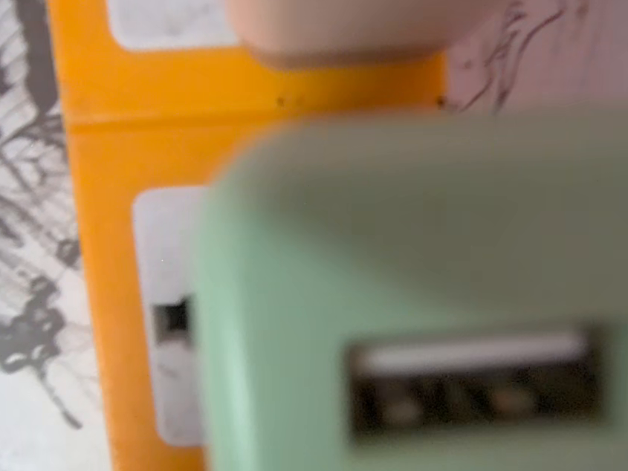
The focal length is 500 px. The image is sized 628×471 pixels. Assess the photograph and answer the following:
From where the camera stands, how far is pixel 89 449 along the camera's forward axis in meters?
0.100

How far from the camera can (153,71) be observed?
0.060 meters

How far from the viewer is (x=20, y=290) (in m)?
0.096

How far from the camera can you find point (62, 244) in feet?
0.312

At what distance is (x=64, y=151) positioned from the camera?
93 millimetres

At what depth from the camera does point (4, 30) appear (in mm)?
91
